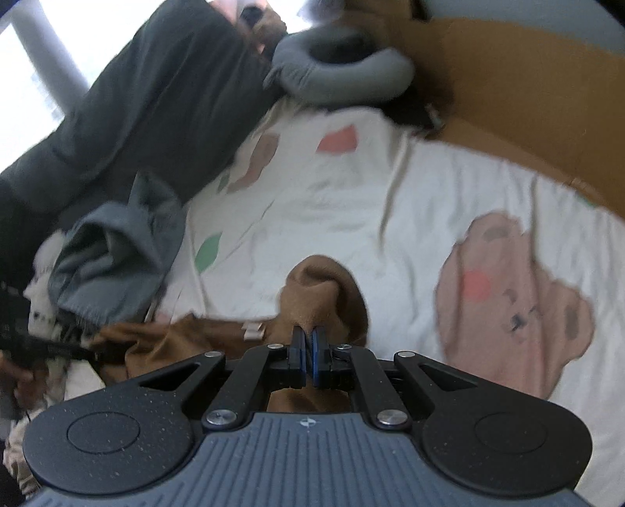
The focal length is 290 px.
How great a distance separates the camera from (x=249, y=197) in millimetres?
505

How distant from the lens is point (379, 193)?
0.39m

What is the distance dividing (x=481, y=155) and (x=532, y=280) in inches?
9.09

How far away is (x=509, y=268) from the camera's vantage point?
0.25 metres

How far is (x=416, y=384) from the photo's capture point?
70 millimetres

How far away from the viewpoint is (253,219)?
0.46 meters

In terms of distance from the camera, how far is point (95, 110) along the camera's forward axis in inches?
18.08

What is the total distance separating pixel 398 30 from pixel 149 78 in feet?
1.76

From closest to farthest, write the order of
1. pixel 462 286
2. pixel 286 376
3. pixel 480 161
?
pixel 286 376 < pixel 462 286 < pixel 480 161

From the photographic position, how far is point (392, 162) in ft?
1.37

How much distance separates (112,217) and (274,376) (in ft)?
1.56

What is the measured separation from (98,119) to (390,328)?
70.9 centimetres

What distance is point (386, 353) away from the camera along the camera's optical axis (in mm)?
259

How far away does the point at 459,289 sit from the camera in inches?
10.42

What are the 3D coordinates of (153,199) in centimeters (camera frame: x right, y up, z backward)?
(-33.7, 13.6, -55.0)

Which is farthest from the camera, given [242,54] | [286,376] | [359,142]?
[242,54]

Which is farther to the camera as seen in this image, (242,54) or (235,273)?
(242,54)

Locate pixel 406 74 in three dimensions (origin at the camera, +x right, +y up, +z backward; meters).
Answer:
(0.185, 0.367, -0.459)

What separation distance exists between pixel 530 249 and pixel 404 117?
34.8 centimetres

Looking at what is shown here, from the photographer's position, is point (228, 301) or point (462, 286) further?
point (228, 301)

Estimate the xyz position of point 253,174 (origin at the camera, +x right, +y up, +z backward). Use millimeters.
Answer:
(-114, 177, -555)

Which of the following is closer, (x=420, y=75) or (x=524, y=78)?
(x=524, y=78)

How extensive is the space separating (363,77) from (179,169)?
1.412ft
